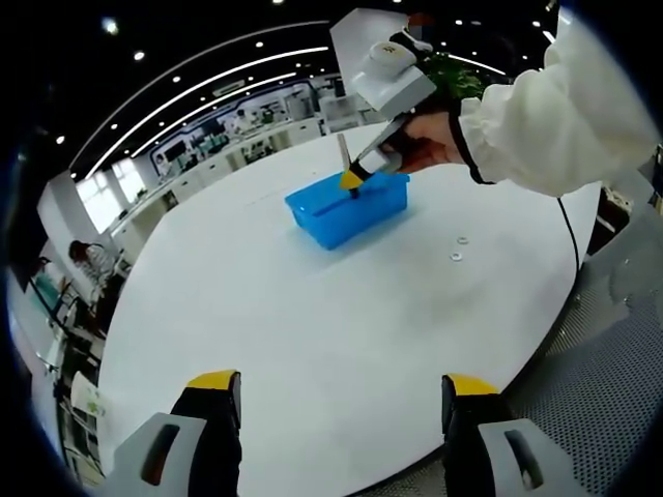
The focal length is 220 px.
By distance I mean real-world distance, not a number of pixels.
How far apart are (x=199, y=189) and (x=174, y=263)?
2.311m

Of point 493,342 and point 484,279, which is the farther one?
point 484,279

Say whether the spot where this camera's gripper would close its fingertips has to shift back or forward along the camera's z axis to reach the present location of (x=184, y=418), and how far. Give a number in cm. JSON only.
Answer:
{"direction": "back", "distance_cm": 6.4}

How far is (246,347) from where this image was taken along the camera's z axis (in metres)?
0.210

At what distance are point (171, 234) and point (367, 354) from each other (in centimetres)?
70.9

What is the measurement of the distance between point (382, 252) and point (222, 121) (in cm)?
575.9

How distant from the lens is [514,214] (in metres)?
0.271

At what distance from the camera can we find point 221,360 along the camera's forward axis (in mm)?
202

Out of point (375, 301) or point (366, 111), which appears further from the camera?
point (366, 111)

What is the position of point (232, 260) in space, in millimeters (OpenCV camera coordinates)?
(-187, -14, 333)

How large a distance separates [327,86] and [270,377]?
19.939ft

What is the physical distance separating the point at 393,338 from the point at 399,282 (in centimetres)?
6.7

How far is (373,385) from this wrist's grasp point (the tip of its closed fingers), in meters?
0.063

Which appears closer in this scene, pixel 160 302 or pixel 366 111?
pixel 160 302

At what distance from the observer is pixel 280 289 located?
0.262m

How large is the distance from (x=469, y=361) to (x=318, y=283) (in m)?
0.184

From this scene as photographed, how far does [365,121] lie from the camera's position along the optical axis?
7.685 ft

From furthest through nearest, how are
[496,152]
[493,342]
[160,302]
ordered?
1. [160,302]
2. [493,342]
3. [496,152]

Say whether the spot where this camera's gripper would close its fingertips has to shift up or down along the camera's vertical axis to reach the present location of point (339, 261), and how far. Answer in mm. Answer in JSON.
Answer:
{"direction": "up", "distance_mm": 67}

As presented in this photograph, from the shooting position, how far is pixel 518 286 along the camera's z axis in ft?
0.614

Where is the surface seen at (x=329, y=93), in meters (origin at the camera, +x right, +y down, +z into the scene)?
(-0.349, -4.398, 4.181)

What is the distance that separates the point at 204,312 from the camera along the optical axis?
0.261 metres

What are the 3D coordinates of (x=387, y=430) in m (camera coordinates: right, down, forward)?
(0.034, 0.124, 0.131)

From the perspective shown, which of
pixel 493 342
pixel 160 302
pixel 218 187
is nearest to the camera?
pixel 493 342

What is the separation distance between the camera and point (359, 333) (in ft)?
0.653

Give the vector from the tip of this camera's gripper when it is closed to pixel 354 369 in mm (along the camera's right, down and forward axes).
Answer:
(6, 29, 60)

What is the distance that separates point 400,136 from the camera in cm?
18.6
